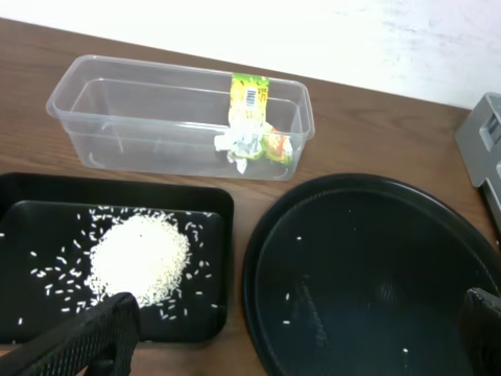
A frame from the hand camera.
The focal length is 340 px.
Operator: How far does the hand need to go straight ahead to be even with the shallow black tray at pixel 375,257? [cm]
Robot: I'd say 29.5 centimetres.
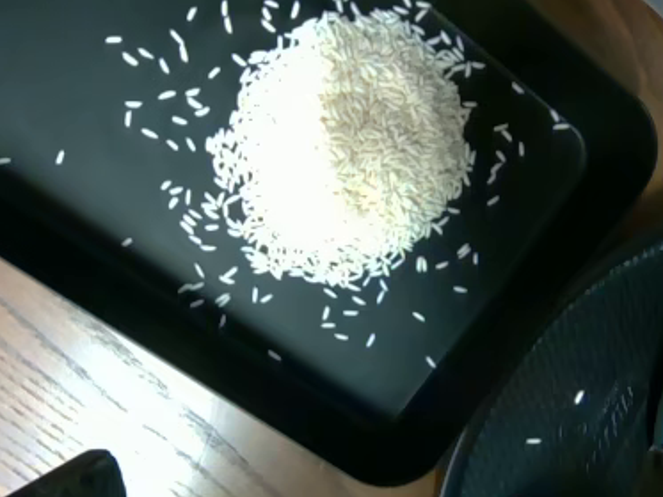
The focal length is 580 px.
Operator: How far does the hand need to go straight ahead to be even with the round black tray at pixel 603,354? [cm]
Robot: I'd say 16.1 centimetres.
